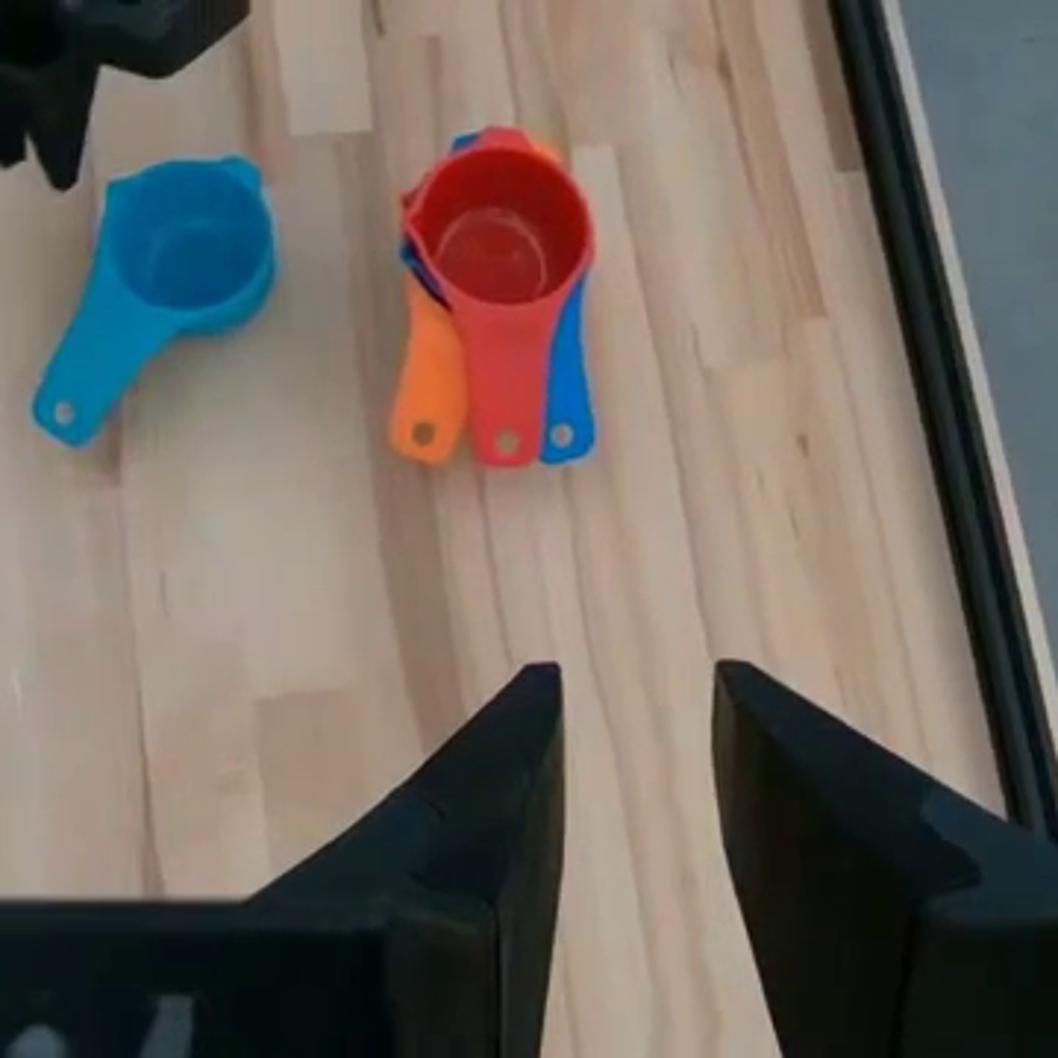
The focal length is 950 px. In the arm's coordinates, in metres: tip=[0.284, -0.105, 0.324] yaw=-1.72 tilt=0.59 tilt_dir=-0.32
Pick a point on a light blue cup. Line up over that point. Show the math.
Light blue cup: pixel (183, 274)
Going straight down, the gripper lands at: (497, 740)
Gap right in the image ~ -0.146 m
Gap up in the image ~ 0.207 m
Image right, in the arm's axes = (cos(yaw), sin(yaw)) = (cos(-1.72), sin(-1.72)) = (-0.149, -0.989)
Image up, in the arm's axes = (-sin(yaw), cos(yaw)) = (0.989, -0.149)
Move = gap right * image right + gap up * image up = -0.146 * (-0.149, -0.989) + 0.207 * (0.989, -0.149) = (0.226, 0.114) m
Target = tip + move = (0.284, -0.105) + (0.226, 0.114) = (0.510, 0.009) m
Distance to move = sqrt(0.226**2 + 0.114**2) = 0.253 m
Already lined up (within 0.02 m)? 0.253 >= 0.02, so no
